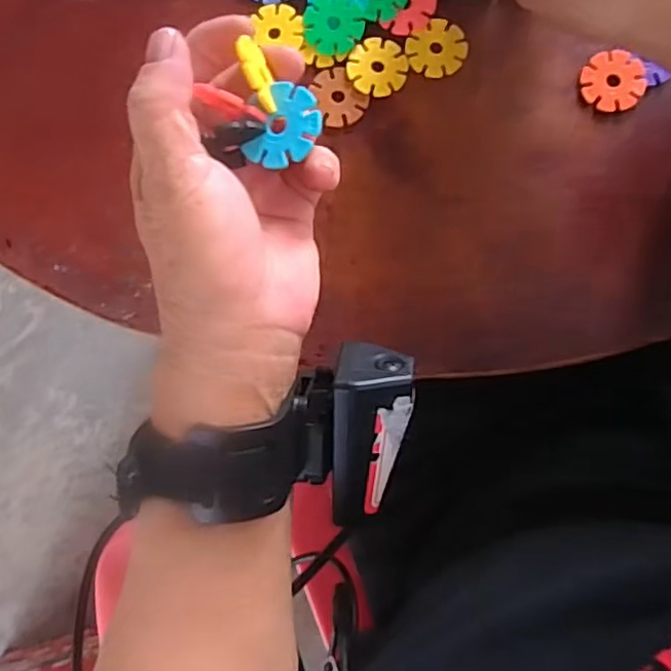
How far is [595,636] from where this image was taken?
23.4cm

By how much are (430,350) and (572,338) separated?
7.0cm

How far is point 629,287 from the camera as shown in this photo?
326mm

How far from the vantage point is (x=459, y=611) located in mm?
266

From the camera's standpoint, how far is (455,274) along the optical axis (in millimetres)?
329

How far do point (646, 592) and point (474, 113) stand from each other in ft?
0.753

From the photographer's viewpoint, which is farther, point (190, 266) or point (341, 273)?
point (341, 273)

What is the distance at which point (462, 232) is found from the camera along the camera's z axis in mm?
330

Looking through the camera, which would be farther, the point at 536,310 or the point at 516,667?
the point at 536,310

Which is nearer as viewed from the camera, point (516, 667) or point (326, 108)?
point (516, 667)

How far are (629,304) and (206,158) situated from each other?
224 mm

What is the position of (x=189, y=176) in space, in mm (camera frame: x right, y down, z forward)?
(-49, -54, 210)

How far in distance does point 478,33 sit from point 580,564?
0.855ft

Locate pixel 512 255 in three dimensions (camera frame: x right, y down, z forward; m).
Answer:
(0.089, -0.042, 0.328)

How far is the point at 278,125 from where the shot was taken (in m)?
0.233

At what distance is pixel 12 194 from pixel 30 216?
0.051 feet

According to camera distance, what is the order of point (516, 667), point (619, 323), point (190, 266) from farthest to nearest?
point (619, 323)
point (516, 667)
point (190, 266)

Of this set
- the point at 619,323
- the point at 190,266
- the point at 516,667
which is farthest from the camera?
the point at 619,323

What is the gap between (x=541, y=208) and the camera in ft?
1.083

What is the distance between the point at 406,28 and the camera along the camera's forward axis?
1.091 feet

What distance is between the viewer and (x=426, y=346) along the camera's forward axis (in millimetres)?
325

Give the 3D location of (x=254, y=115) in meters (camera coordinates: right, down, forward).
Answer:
(-0.030, -0.081, 0.230)

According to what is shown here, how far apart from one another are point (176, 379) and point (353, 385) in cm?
6.3
